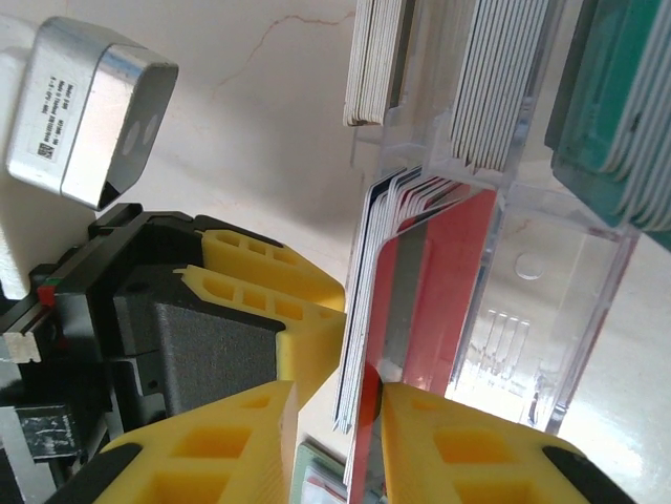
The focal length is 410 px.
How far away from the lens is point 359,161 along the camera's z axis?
0.20m

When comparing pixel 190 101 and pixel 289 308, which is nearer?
pixel 289 308

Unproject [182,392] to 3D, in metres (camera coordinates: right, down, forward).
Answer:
(-0.045, 0.042, 0.122)

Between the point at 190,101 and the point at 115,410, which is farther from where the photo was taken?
the point at 190,101

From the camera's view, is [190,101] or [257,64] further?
[190,101]

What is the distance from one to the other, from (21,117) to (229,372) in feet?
0.28

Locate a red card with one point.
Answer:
[430,305]

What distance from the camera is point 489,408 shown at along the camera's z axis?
0.19 m

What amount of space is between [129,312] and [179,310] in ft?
0.05

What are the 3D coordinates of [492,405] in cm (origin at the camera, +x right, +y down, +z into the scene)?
(7.5, 7.2, 19.2)

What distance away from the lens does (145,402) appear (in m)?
0.13

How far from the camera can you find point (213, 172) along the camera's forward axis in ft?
0.88

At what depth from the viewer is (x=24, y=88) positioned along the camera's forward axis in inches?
3.78

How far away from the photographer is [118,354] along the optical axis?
12.0 centimetres

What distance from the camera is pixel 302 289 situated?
0.553 ft

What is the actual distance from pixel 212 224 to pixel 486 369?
139mm

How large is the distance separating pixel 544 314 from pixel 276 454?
14.1 centimetres

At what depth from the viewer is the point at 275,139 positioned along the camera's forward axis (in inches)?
9.12
